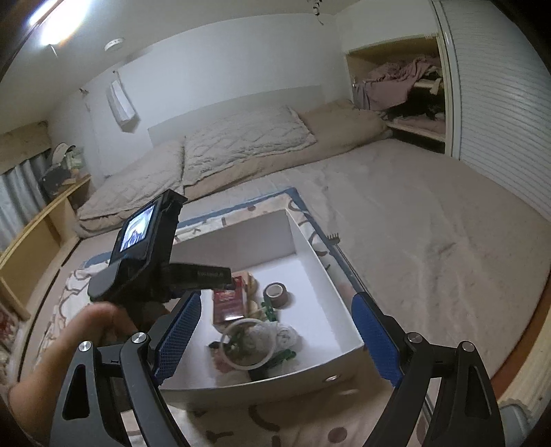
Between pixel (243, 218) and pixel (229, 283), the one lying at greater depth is pixel (243, 218).
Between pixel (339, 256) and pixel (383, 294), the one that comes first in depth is pixel (383, 294).
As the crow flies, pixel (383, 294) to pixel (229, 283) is 0.274 m.
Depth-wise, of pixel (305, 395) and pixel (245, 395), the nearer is pixel (245, 395).
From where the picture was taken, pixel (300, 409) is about 0.205 m away.
